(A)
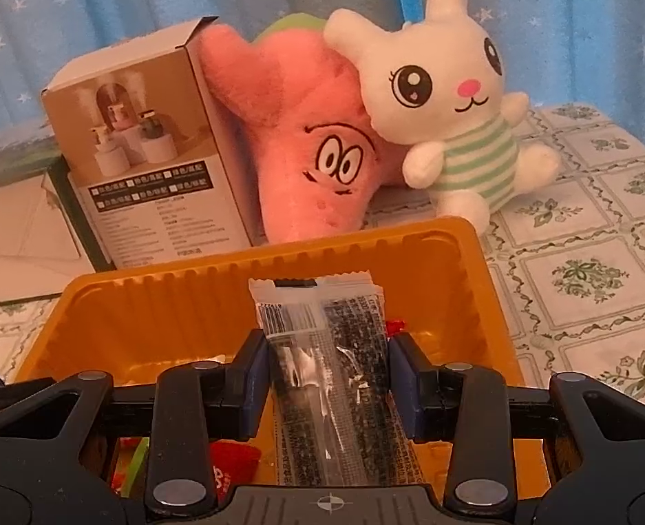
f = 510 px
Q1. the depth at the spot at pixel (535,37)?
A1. ~494 mm.

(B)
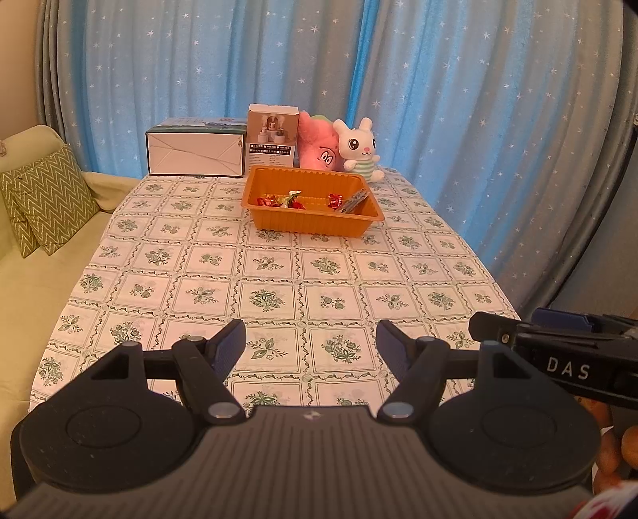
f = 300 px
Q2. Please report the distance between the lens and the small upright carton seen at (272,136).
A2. ~745 mm.

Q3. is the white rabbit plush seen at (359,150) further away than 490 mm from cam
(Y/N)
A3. Y.

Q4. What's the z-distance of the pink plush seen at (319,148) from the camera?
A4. ~793 mm.

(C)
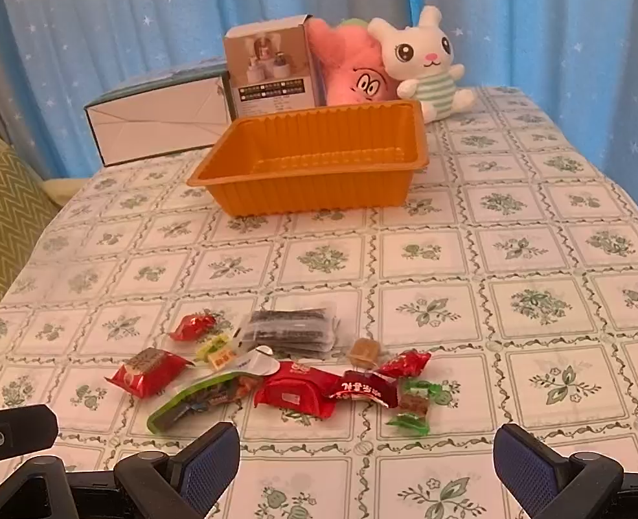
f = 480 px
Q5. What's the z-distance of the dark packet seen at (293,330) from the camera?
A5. ~397 mm.

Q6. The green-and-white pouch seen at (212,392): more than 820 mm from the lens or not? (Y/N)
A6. N.

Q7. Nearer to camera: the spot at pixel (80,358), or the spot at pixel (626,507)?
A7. The spot at pixel (626,507).

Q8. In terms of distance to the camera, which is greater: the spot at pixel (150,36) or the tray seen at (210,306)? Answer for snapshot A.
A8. The spot at pixel (150,36).

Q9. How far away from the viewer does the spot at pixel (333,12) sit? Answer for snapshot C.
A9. ~948 mm.

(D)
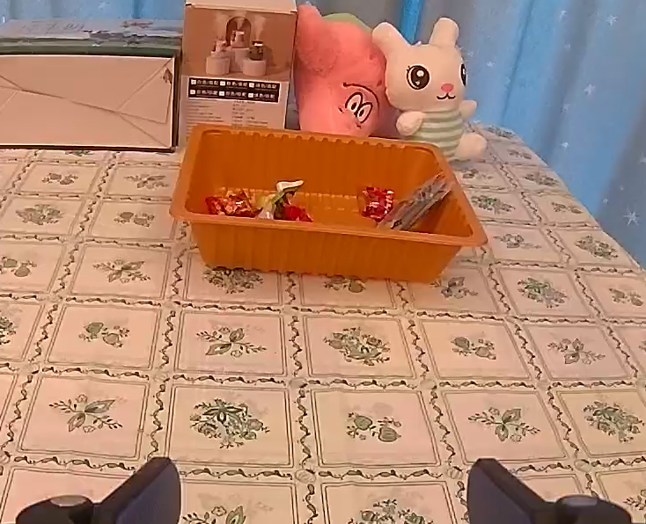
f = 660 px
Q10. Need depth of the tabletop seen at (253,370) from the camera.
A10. ~495 mm.

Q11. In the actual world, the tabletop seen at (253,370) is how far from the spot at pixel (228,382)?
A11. ~23 mm.

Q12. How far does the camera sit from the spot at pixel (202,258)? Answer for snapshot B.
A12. ~506 mm.

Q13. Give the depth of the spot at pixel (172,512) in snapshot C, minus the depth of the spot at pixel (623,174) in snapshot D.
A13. -1035 mm.

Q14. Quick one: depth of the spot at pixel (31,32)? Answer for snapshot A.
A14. ~653 mm.

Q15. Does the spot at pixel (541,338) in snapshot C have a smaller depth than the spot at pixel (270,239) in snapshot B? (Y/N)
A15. Y.

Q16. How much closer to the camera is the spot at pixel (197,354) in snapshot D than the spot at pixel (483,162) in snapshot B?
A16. 440 mm.

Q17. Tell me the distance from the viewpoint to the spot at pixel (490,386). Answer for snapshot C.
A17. ~340 mm.

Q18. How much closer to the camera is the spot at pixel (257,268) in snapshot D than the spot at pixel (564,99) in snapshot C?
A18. 310 mm.

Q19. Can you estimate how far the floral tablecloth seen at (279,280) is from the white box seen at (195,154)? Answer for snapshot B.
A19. ~462 mm.

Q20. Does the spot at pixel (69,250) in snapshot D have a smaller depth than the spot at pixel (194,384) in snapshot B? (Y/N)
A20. N.

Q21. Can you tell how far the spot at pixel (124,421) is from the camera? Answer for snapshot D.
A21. ~432 mm.

